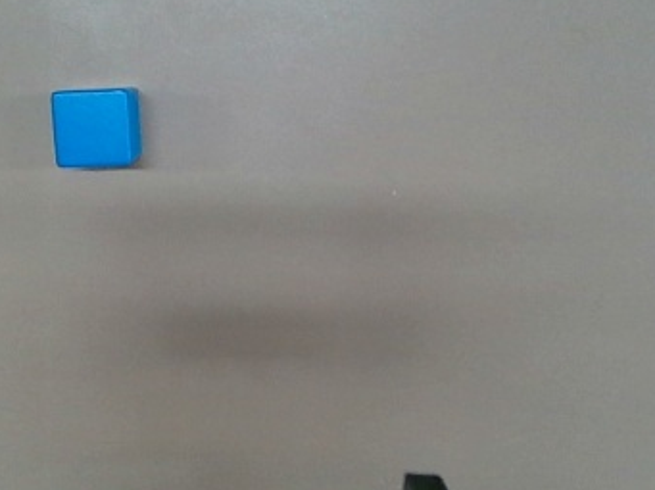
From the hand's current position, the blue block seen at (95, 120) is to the left.
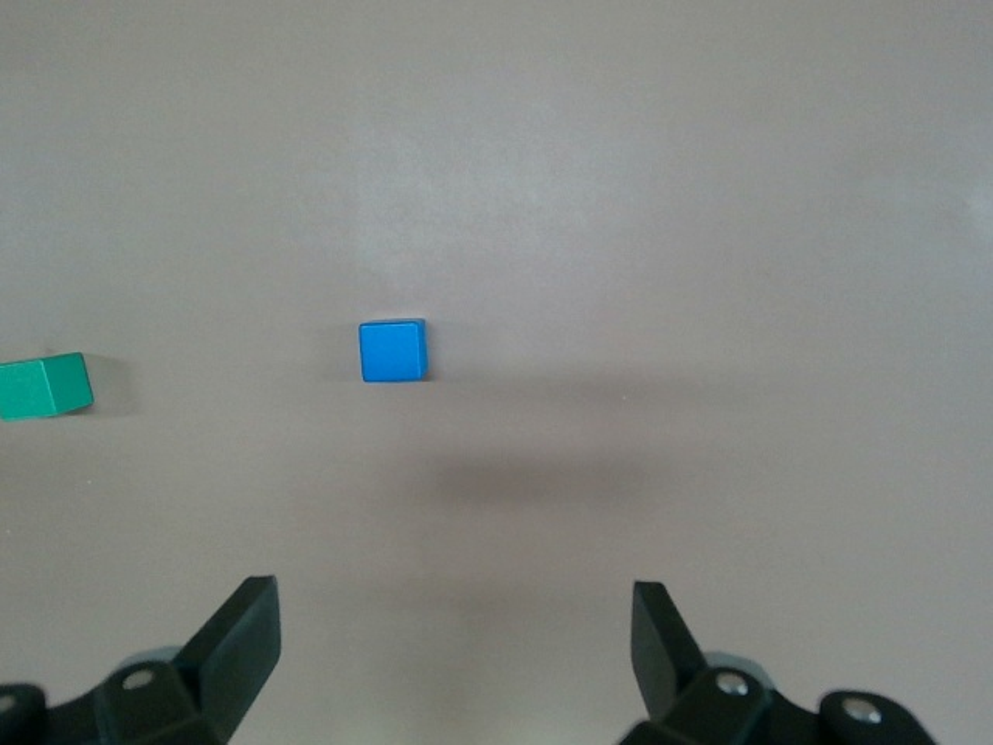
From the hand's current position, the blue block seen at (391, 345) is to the left.
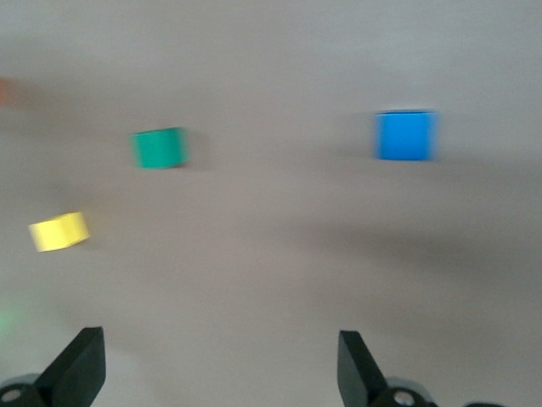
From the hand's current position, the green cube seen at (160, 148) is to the left.
